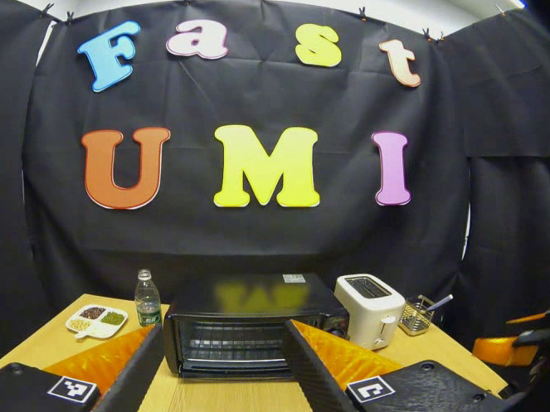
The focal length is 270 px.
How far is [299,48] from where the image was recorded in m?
0.83

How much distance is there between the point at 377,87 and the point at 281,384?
1.06 meters

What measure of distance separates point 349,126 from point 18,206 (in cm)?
117.4

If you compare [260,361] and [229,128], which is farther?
[229,128]

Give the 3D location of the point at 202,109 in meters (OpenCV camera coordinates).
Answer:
(-0.219, -0.353, 0.773)

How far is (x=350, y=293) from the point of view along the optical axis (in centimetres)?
55.9

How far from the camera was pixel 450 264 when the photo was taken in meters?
0.90

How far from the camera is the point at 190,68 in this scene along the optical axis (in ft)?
2.46

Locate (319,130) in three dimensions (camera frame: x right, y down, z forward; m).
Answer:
(0.157, -0.285, 0.852)

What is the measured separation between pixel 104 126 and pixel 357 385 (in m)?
0.93

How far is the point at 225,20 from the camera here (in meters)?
0.76

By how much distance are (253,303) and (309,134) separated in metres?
0.63

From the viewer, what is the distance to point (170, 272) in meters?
0.74

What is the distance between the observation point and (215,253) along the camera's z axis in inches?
30.06

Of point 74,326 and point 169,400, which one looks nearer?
point 169,400

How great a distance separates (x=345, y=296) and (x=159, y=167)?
66.0 cm

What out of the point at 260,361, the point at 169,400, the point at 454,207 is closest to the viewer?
the point at 169,400

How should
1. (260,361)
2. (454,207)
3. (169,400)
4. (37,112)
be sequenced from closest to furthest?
(169,400) < (260,361) < (37,112) < (454,207)

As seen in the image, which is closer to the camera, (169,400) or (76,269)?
(169,400)

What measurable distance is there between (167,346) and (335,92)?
97.4 cm

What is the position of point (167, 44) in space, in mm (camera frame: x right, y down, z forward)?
(-347, -668, 724)

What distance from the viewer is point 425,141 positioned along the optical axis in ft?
2.88

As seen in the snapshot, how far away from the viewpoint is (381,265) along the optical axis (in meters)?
0.88
